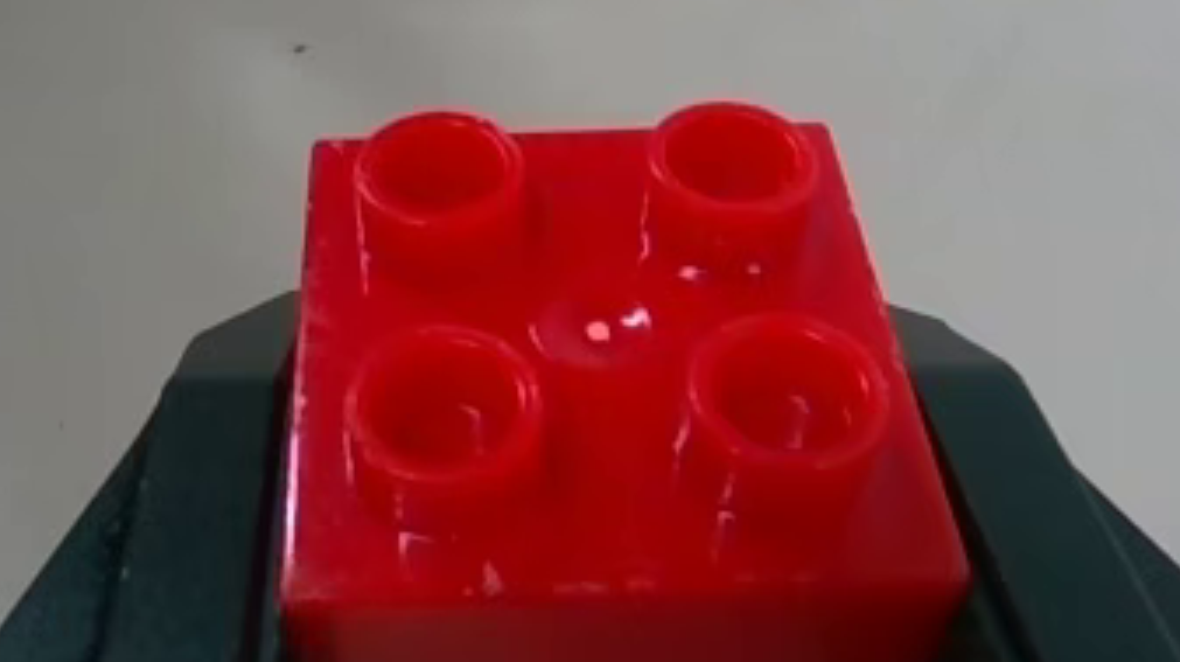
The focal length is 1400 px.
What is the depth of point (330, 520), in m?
0.07
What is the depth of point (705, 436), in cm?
6.3
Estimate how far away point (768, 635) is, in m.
0.06
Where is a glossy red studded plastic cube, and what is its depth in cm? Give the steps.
Pixel: (618, 506)
Edge pixels: (293, 434), (930, 456)
Size in pixels = sqrt((930 - 293)^2 + (456 - 434)^2) = 637 px
Physical size: about 3.1 cm
Distance = focal length * physical size / size in pixels = 1400 * 3.1 / 637 = 6.8 cm
